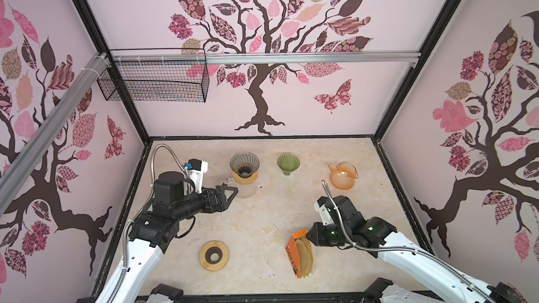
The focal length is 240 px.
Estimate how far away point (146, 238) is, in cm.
49.5
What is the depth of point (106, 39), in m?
0.886
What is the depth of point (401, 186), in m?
1.106
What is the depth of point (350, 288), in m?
0.800
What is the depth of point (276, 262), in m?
0.853
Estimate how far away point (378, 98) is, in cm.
115.0
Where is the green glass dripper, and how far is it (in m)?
(288, 162), 1.075 m
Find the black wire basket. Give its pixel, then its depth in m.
(182, 75), 0.962 m
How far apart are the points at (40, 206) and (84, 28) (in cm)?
58.5
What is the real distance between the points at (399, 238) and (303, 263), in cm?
35.0
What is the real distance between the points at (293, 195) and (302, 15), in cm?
67.4
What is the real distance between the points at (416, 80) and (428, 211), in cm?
52.9
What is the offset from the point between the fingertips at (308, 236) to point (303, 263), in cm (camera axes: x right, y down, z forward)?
-1.9, 8.9, -0.3
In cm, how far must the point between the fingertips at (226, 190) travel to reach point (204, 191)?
10.9
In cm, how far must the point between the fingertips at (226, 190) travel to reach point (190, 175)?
13.0
